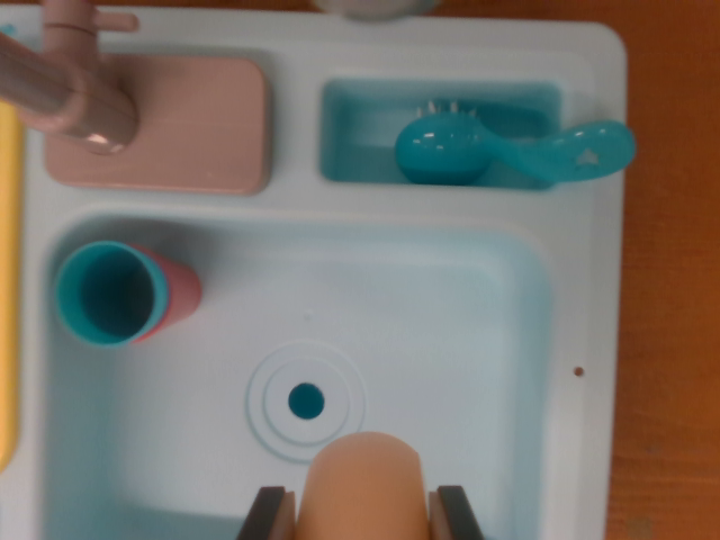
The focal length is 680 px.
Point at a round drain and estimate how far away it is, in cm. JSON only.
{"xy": [306, 393], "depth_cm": 33.7}
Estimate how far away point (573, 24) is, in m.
0.261
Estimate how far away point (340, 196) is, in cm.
26.9
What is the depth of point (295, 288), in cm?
33.4
